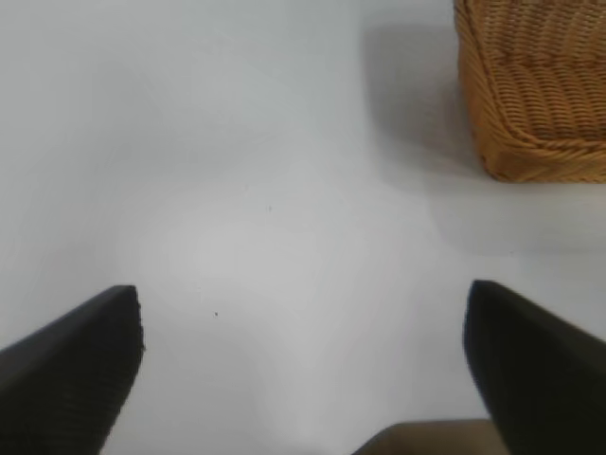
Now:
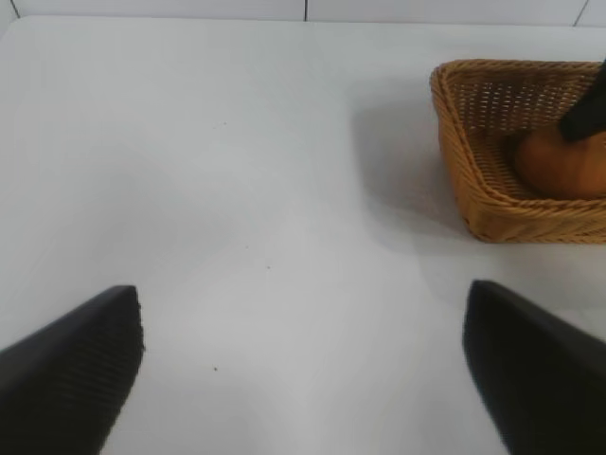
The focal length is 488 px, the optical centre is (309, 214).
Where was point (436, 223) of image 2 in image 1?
[449, 160]
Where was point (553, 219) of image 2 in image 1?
[581, 162]
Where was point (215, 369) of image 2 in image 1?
[216, 314]
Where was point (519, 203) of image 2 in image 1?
[545, 144]
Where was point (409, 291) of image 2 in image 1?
[418, 235]
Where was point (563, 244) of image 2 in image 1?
[586, 183]
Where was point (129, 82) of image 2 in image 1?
out of view
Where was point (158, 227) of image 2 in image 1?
[151, 162]
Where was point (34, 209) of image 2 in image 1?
[16, 142]
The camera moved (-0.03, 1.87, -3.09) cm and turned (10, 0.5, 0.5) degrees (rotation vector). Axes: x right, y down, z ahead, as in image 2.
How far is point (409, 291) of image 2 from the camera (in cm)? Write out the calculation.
Match in image 1: (418, 235)
Lens distortion: small
Corrected for the turn = (418, 235) rotated by (-10, -0.5, -0.5) degrees = (417, 321)
Shift in y = 321 - 291 = 30 px
Pixels from centre = 321 - 214 = 107 px
Depth = (focal length * move down - pixels from centre * move ahead) / shift = (488 * 1.87 - 107 * (-3.09)) / 30 = (912.56 - (-330.63)) / 30 = 1243.19 / 30 = 41.4 cm
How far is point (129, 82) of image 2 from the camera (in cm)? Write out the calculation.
Match in image 1: out of view, so can't triangulate
Depth ~ 57.6 cm
